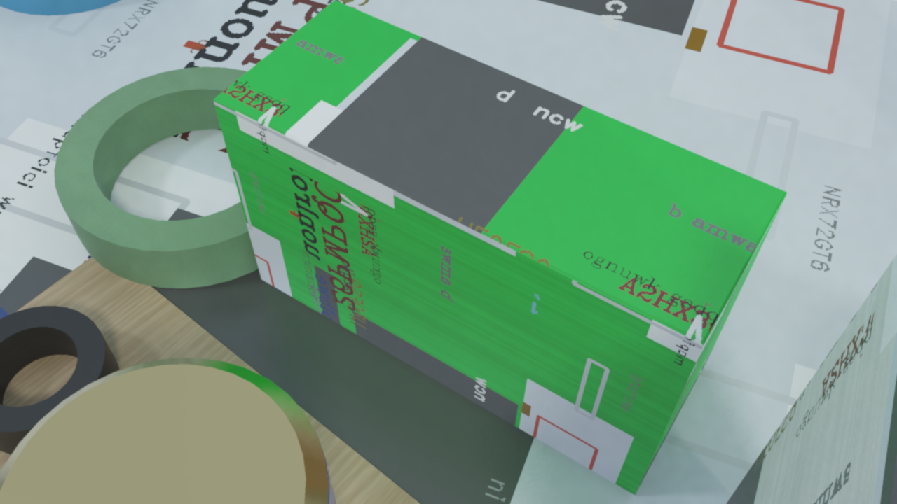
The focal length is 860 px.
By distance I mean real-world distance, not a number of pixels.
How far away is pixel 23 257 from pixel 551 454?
22.7cm

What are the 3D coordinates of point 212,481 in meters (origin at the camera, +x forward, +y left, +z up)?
(0.165, 0.045, -0.044)

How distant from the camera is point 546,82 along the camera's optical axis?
424 mm

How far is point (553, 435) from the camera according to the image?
0.973 feet

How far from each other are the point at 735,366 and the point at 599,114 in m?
0.120

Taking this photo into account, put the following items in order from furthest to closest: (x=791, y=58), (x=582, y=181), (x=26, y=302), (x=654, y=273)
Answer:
(x=791, y=58) → (x=26, y=302) → (x=582, y=181) → (x=654, y=273)

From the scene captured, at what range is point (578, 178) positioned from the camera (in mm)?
251

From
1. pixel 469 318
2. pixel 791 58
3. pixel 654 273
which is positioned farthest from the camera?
pixel 791 58

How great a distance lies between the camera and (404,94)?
27.3cm

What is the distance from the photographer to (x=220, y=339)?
33.0 cm

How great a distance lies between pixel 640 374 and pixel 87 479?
5.72 inches

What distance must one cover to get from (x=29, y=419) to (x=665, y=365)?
0.206 m

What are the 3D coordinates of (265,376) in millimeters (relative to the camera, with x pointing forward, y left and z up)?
(320, 68, -46)

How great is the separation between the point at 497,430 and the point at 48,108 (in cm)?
26.5

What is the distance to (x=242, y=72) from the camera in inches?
15.25

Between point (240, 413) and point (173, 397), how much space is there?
0.015 m

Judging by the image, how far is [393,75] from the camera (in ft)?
0.914

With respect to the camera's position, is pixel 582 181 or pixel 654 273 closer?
pixel 654 273

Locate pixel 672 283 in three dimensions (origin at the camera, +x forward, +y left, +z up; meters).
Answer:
(0.228, -0.059, -0.008)

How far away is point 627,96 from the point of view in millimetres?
418

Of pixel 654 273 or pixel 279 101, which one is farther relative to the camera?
pixel 279 101

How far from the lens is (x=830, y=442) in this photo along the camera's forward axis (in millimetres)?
163
